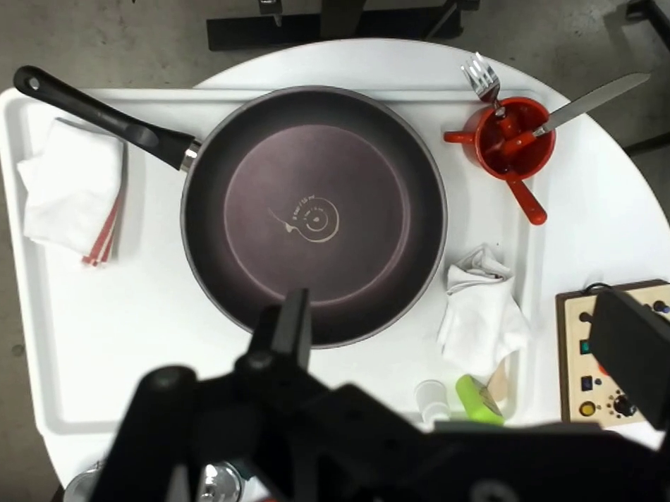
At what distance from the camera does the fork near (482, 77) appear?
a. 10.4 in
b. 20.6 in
b

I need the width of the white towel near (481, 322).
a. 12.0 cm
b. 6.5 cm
a

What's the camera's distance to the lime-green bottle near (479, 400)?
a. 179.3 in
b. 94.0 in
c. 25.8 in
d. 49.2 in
c

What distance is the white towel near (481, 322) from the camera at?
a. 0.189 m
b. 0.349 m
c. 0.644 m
c

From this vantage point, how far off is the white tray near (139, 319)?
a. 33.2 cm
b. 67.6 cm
b

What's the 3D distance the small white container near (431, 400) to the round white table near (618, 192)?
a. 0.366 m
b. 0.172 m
a

